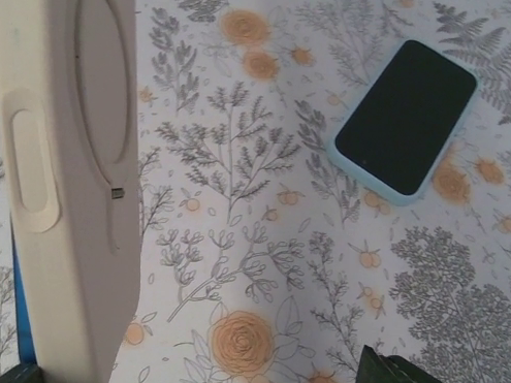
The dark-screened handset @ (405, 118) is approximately 7 centimetres in width.
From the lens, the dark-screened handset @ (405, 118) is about 34 centimetres away.
